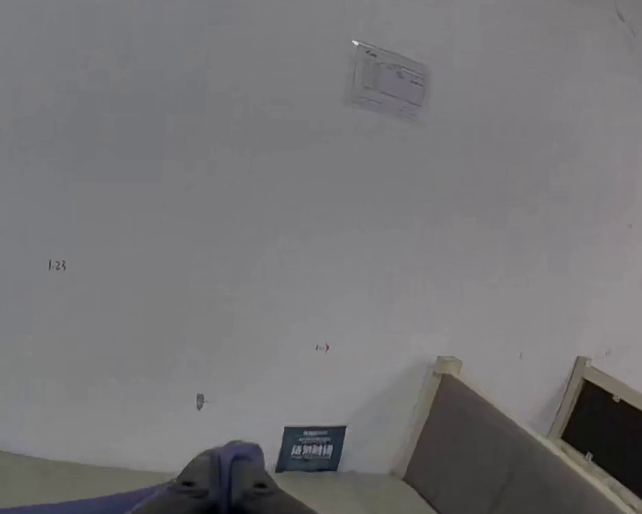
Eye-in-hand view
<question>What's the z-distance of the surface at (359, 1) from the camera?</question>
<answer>0.803 m</answer>
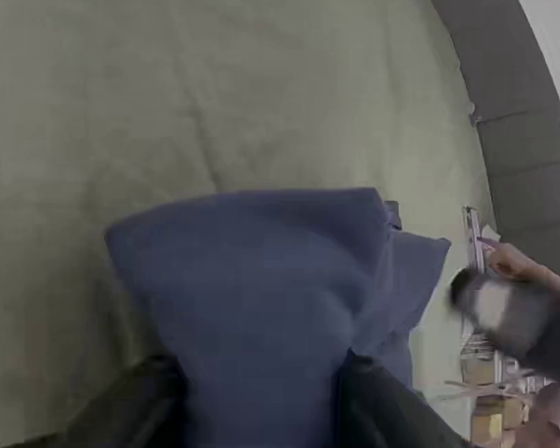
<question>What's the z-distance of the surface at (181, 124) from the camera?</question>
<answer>0.136 m</answer>
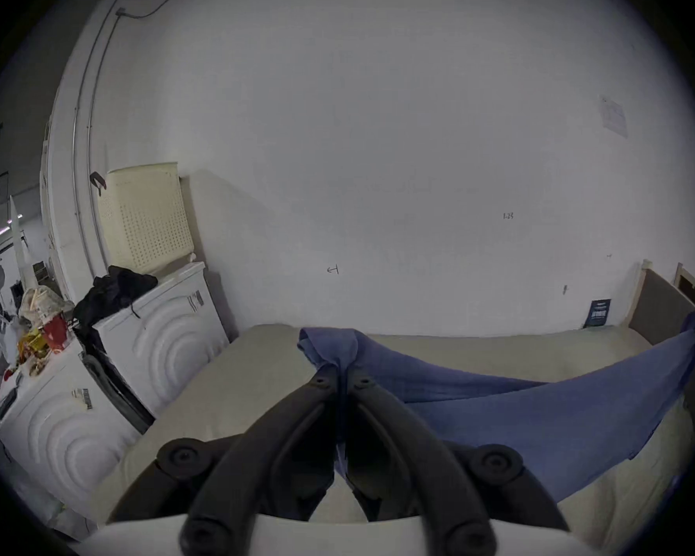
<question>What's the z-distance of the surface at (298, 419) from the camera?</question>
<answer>0.067 m</answer>
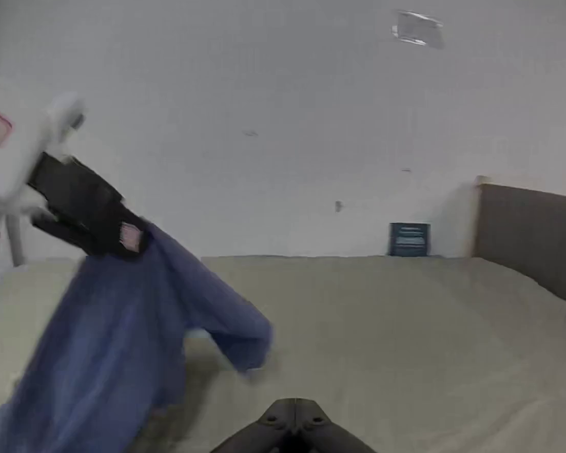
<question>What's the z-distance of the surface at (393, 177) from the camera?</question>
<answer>1.096 m</answer>
